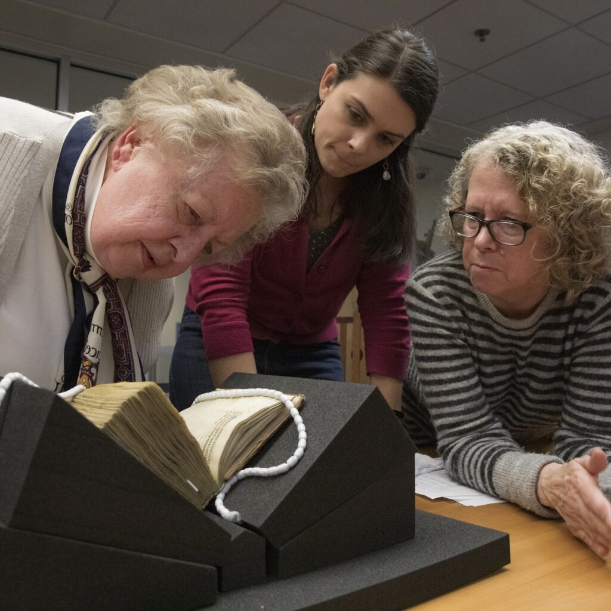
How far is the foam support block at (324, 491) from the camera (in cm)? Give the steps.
Edge pixels: (291, 378), (291, 577)
Real size ≈ 21.2 cm
Size in the image = 577 - 378 = 199 px
Focal length ≈ 620 px
Depth = focal length · real size / size in the image = 620 · 21.2 / 199 = 66.1 cm
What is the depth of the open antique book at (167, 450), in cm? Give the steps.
Edge pixels: (73, 396), (208, 505)
Real size ≈ 17.3 cm
Size in the image = √((208 - 73)² + (505 - 396)²) = 174 px
Depth = focal length · real size / size in the image = 620 · 17.3 / 174 = 61.6 cm
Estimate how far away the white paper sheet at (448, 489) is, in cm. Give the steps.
Edge pixels: (415, 479), (502, 502)
Real size ≈ 15.4 cm
Size in the image = √((502 - 415)² + (502 - 479)²) = 90 px
Depth = focal length · real size / size in the image = 620 · 15.4 / 90 = 106.1 cm
